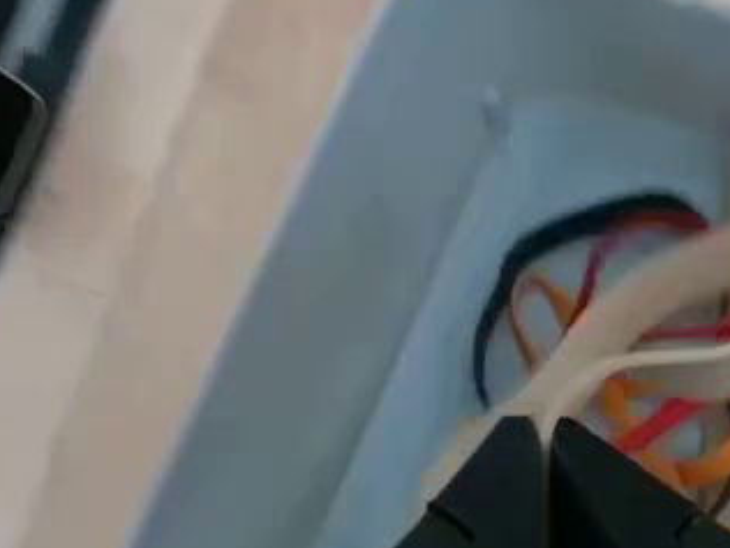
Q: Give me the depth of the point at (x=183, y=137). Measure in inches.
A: Looks like 10.0 inches.
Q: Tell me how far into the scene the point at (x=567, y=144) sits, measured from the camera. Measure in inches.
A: Somewhere near 8.2 inches.
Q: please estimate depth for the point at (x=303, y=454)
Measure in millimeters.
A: Estimated at 178 millimeters.
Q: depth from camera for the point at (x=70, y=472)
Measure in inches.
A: 9.1 inches or so.
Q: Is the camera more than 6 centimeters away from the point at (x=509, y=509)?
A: yes
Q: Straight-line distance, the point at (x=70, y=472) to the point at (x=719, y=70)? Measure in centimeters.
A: About 20.9 centimeters.
